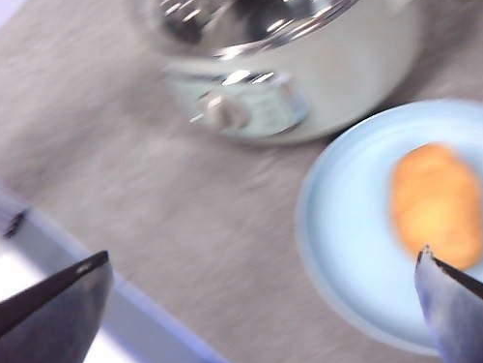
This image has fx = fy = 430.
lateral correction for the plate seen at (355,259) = right
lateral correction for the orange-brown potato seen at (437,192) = right
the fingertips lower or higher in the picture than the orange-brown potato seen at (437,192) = lower
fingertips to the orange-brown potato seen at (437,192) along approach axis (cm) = 15
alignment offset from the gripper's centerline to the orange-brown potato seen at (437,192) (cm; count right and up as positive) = (11, -4)
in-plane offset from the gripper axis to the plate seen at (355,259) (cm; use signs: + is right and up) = (7, -11)
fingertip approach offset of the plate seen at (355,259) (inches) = 7
